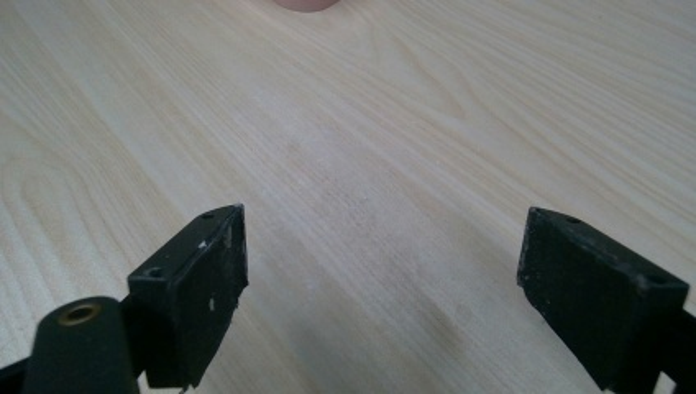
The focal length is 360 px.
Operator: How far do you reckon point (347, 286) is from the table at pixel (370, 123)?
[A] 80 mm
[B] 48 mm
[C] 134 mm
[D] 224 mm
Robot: A
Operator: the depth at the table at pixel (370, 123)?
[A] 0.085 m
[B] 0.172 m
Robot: B
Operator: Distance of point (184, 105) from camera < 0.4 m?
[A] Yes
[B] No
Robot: A
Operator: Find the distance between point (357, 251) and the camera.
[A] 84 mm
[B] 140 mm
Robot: B
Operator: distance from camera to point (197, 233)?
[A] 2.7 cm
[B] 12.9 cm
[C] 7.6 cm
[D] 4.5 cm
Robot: C
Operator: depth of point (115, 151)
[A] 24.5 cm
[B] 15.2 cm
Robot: B
